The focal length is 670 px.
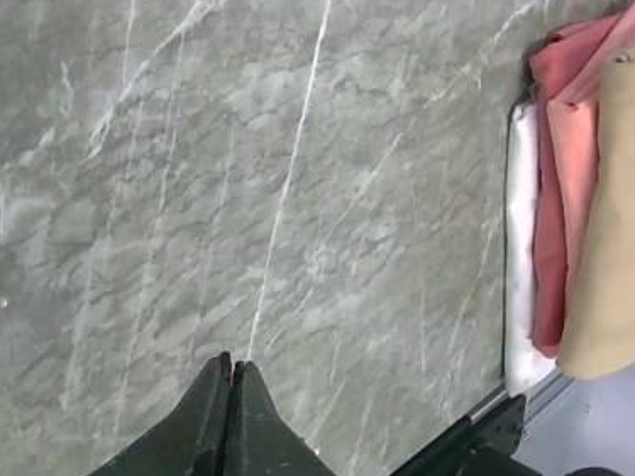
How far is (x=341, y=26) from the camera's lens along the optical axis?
34.6 centimetres

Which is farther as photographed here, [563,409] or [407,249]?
[563,409]

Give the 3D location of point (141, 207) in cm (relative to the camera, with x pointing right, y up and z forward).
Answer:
(-7.6, 1.3, 28.4)

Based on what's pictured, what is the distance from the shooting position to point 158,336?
30.8 cm

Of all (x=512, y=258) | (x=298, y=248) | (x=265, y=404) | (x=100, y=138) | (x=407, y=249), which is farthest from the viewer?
(x=512, y=258)

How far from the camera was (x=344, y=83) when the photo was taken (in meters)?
0.359

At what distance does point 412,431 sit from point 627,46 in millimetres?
311

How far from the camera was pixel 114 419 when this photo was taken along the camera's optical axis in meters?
0.300

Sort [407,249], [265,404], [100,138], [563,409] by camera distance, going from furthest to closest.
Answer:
[563,409], [407,249], [100,138], [265,404]

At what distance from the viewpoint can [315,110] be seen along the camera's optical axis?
0.347 metres

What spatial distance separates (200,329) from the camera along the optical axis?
0.327 m

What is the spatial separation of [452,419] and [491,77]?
0.910 feet

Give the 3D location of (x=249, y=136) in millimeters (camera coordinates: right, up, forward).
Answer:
(-33, 48, 319)

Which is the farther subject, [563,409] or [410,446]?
[563,409]

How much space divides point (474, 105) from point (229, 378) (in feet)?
1.202

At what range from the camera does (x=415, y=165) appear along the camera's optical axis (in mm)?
424

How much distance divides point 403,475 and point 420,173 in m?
0.245

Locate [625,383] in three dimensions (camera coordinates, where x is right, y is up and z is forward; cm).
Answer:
(35.1, -16.7, 77.3)

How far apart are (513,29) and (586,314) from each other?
0.215 metres

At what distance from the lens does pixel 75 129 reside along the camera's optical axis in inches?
9.97

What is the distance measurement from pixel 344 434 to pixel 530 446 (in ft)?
1.113

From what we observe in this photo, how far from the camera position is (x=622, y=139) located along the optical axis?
1.455 feet

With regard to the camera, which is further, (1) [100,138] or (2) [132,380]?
(2) [132,380]
